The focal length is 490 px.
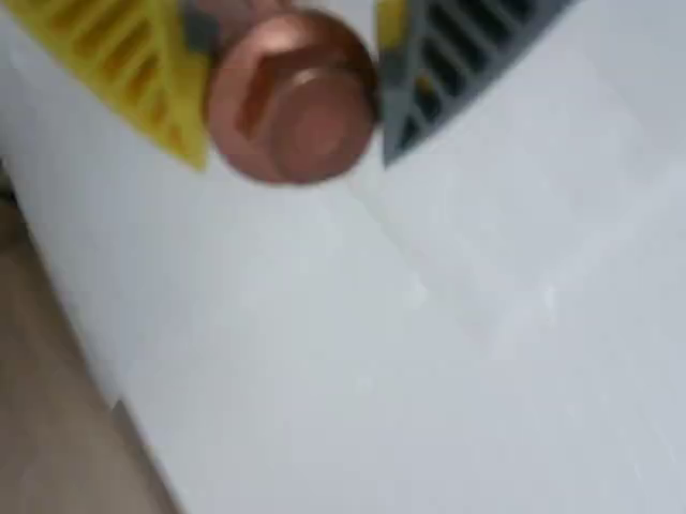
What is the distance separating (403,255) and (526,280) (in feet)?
0.238

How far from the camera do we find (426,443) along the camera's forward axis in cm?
26.2

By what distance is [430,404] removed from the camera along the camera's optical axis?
261mm

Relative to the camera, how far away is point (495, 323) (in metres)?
0.264

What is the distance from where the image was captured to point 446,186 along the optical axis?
0.823 ft

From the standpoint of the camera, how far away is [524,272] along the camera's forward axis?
265 millimetres

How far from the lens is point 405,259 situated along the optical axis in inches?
9.81

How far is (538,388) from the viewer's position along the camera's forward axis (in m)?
0.272

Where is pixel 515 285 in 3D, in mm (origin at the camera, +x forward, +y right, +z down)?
(264, 99, 19)

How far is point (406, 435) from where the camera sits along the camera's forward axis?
10.18 inches

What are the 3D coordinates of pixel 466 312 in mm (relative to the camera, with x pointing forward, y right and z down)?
(261, 72, 33)

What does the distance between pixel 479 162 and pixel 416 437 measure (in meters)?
0.149

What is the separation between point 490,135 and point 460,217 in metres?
0.045
